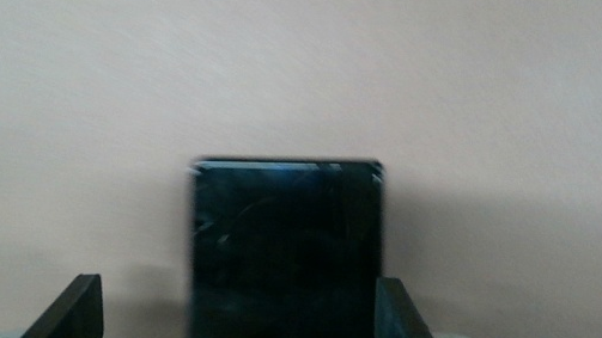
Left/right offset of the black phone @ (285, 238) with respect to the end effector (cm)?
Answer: Right: 1.6 cm.
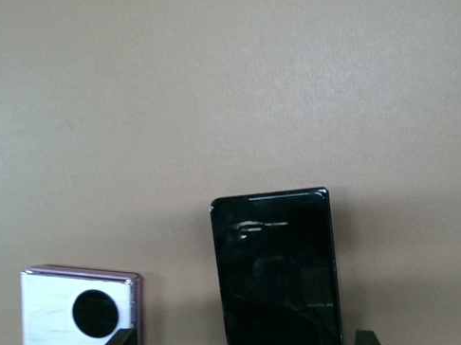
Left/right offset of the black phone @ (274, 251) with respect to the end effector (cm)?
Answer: Right: 1.3 cm.
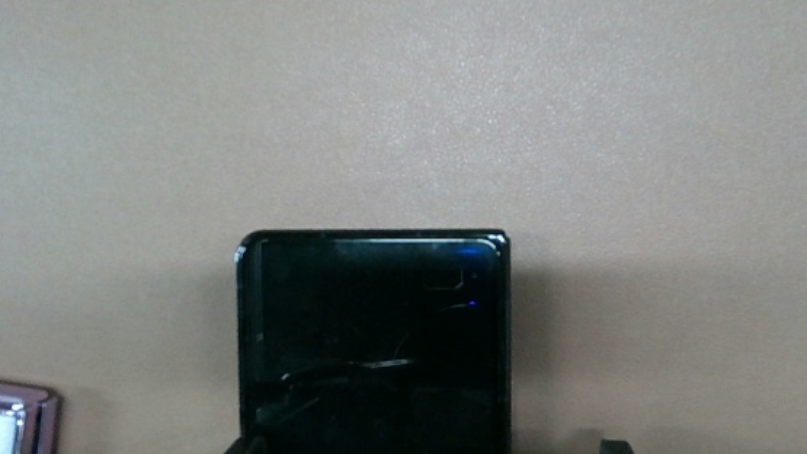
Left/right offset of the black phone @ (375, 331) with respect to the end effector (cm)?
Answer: Left: 1.3 cm.
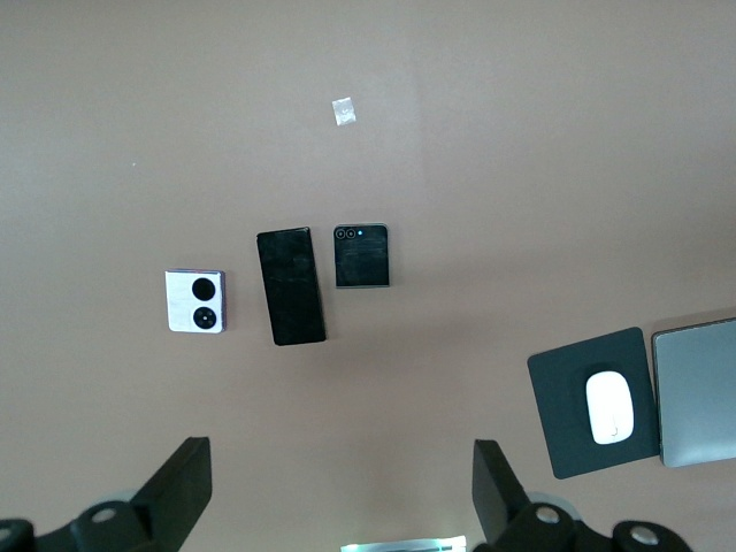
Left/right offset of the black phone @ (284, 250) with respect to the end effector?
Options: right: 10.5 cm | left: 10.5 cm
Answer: left: 10.5 cm
